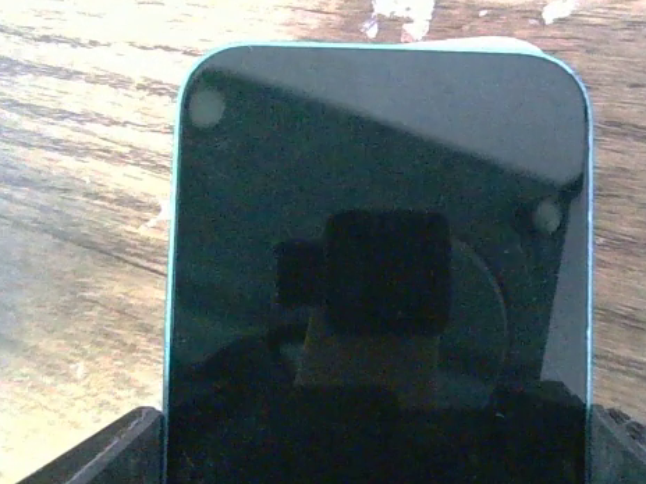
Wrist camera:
1. between pixel (6, 107) and pixel (579, 481) which is further from camera
pixel (6, 107)
2. What's the range from the camera to pixel (460, 200)?
90 millimeters
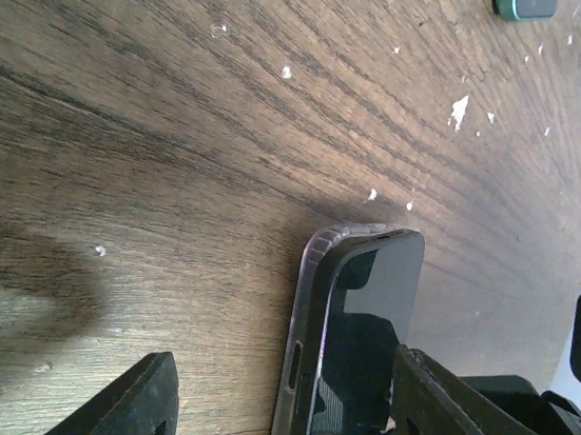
3. between pixel (362, 154) and pixel (550, 408) which is further from camera
pixel (550, 408)
4. What's the range from the camera to pixel (283, 428)?
144 millimeters
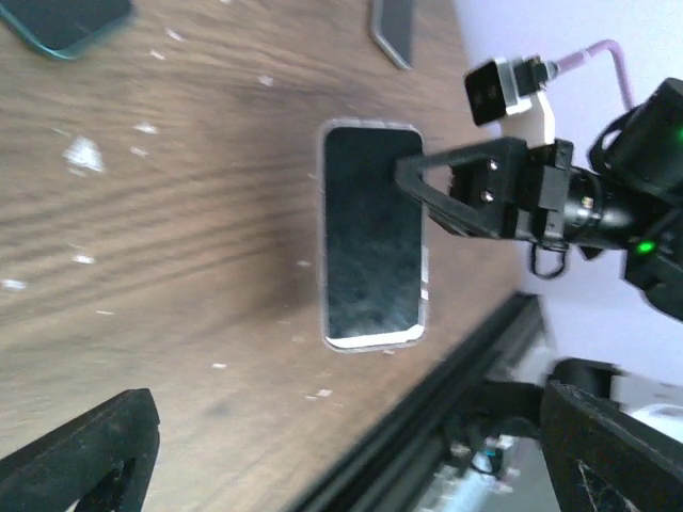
5. between pixel (200, 45) and pixel (463, 116) which is further from camera
pixel (463, 116)
6. What's the range from the camera to pixel (458, 335)?
514 millimeters
